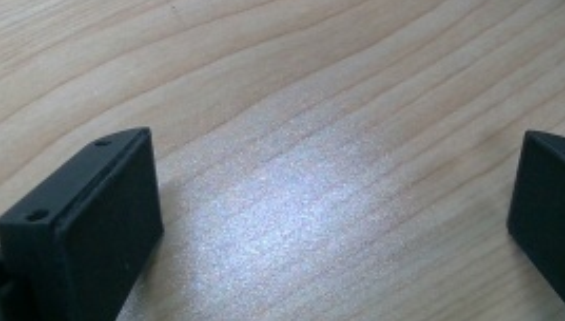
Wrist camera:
[request] The surface at (251, 60) is how far from the camera?
[reply] 4.9 in
[request] Distance of the surface at (70, 64) from the lens?
[reply] 4.9 in
[request] Compare the surface at (39, 281) with the surface at (538, 13): which one is closer to the camera?
[reply] the surface at (39, 281)
[request] Tell me the distance between the surface at (251, 60) and the surface at (114, 203).
[reply] 2.4 in
[request] How far off is the surface at (39, 281) from the surface at (361, 32)?
[reply] 3.9 in
[request] How far does the surface at (142, 49) lie from the point of view of this shot?
[reply] 5.0 in
